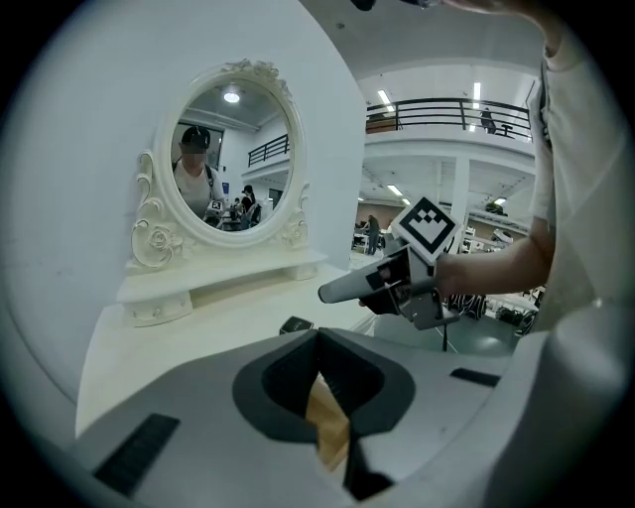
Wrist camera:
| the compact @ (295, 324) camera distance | 0.33 m |
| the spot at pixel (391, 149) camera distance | 2.19 m |
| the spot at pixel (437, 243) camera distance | 0.14 m |
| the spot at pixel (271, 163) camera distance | 3.89 m |
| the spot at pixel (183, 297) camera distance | 0.30 m |
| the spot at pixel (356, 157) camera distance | 0.96 m |
